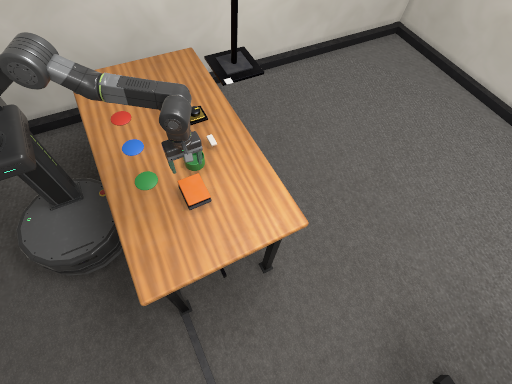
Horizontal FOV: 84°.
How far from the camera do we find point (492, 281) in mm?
1877

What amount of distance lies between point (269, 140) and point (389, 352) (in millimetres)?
1656

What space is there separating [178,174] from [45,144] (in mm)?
1594

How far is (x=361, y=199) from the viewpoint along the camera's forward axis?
6.989 feet

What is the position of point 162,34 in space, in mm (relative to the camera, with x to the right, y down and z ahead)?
(-708, -1193, 2167)

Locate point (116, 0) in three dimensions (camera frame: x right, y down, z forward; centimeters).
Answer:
(-90.5, -124.3, 185.7)

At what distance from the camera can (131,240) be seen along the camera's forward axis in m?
1.08

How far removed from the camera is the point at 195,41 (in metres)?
2.34

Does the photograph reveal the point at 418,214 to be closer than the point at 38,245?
No

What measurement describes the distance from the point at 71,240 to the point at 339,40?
9.994ft

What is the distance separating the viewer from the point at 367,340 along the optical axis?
1.64m

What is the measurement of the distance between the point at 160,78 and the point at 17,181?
134.5 cm

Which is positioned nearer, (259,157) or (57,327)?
(259,157)

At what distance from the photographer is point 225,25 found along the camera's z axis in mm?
2352

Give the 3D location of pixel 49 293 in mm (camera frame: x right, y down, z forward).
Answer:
(-1190, 585, 1649)

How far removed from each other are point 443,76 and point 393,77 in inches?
22.03

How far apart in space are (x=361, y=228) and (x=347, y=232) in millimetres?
111

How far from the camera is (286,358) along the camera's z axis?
156.7 cm

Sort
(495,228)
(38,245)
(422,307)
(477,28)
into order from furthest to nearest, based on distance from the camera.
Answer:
(477,28) > (495,228) > (422,307) > (38,245)

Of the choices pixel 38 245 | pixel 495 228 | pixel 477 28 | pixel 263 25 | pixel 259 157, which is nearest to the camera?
pixel 259 157

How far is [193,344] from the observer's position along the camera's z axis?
155.9 cm

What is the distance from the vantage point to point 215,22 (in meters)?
2.29

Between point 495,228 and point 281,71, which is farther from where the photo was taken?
point 281,71
